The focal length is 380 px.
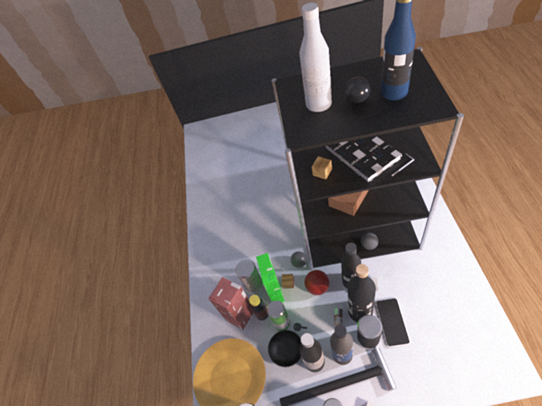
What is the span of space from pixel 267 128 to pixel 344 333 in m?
1.057

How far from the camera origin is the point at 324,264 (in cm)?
130.1

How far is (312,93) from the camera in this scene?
0.849m

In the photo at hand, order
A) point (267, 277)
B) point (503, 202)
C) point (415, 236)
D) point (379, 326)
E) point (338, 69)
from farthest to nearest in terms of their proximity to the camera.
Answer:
point (503, 202) → point (415, 236) → point (267, 277) → point (379, 326) → point (338, 69)

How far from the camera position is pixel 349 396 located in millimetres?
1070

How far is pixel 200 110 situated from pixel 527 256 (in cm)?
171.7

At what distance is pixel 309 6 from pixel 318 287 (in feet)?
2.620

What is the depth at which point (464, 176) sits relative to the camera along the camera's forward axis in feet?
7.137

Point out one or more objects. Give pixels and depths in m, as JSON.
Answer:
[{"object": "can", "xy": [278, 315], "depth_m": 1.100}, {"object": "phone", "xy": [392, 323], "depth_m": 1.154}, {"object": "block", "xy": [322, 168], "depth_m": 0.994}, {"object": "bottle", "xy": [311, 353], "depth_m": 0.991}]

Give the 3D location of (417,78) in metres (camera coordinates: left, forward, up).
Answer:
(-0.341, 0.897, 0.292)

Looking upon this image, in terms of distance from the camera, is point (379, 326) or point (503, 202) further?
point (503, 202)

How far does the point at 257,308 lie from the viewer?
1.159 meters

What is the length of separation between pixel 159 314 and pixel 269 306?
1101 millimetres

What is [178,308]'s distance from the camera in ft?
6.605

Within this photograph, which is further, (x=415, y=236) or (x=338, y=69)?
(x=415, y=236)

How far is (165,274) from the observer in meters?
2.144

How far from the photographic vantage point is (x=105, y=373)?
1.880 metres

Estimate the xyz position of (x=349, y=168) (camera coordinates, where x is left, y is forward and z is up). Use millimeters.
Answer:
(-209, 1025, 91)
